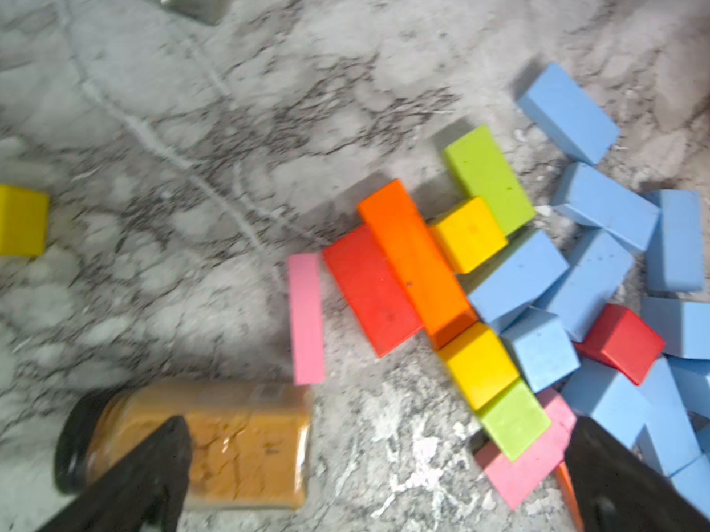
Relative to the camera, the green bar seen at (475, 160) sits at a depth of 21.9 cm.
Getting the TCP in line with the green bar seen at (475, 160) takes 6.0 cm to the right and 1.7 cm up.
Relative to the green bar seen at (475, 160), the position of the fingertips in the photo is lower.
